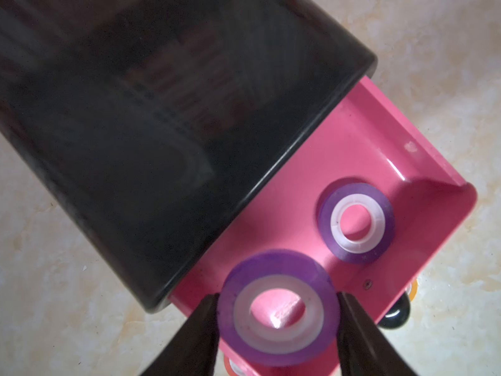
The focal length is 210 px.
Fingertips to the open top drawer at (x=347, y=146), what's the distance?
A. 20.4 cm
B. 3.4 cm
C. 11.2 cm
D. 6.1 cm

C

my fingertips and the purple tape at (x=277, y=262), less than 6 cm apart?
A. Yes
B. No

A

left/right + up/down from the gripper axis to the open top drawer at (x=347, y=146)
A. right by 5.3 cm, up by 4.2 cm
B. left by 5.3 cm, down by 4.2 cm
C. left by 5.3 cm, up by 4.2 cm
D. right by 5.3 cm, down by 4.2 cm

A

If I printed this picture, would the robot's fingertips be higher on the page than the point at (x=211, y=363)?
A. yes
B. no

A

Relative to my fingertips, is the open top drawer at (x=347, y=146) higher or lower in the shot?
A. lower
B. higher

B

